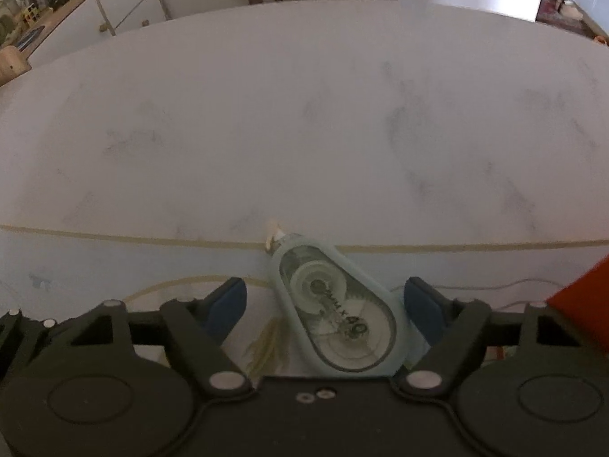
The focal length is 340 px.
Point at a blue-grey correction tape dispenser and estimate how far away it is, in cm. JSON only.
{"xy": [350, 326], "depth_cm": 14.2}
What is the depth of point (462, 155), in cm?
20.4
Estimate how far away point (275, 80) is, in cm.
25.8
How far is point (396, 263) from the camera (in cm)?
17.2
